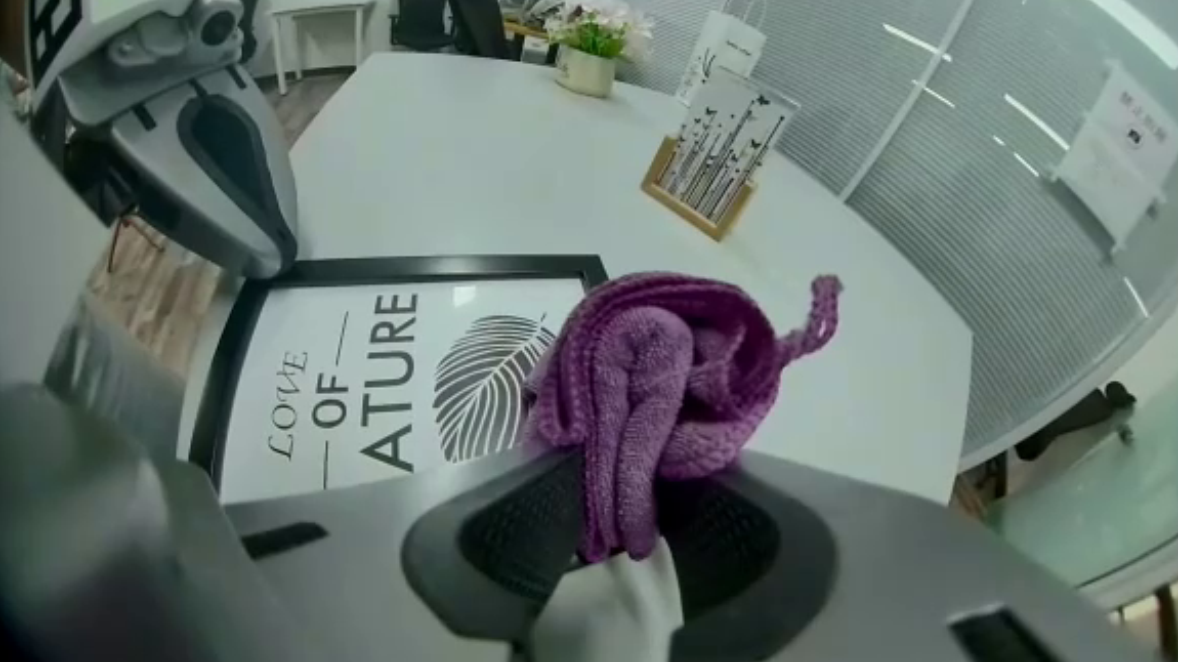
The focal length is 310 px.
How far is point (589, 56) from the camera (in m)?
0.496
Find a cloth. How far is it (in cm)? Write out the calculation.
Location: (662, 371)
Endpoints: (574, 312), (742, 443)
Size in pixels = sqrt((742 - 574)^2 + (443 - 312)^2) = 213 px
Actual size: about 6.3 cm
Depth = focal length * actual size / size in pixels = 310 * 6.3 / 213 = 9.2 cm
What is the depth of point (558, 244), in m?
0.210
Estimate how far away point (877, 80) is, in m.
0.805
